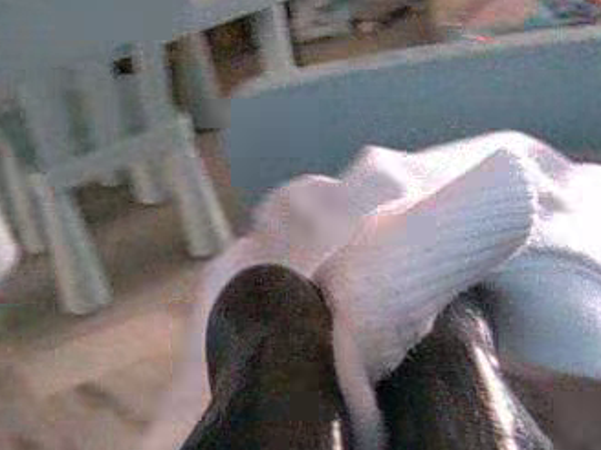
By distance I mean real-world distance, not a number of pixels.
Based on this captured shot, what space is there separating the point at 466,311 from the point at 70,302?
48.85 inches

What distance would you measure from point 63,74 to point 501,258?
108.1 cm

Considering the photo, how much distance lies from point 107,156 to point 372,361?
1.159m

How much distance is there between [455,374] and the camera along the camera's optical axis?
66mm

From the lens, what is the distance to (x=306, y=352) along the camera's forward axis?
0.221 feet

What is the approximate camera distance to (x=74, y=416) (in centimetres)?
108.1

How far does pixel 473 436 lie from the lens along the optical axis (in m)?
0.061

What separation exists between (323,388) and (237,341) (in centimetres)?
1.1

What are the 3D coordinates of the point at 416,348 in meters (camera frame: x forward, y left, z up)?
(0.070, -0.011, -0.012)

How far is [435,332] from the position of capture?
0.071m

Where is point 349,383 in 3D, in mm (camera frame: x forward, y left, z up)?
(67, -4, -15)

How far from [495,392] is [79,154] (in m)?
1.159

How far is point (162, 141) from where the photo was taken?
1222 millimetres

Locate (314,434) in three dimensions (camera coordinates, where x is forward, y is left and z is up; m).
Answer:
(0.061, -0.001, -0.018)

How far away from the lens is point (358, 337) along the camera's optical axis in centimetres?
7.0

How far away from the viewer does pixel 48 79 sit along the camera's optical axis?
3.476ft

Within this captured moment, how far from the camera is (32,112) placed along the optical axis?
1.071 metres
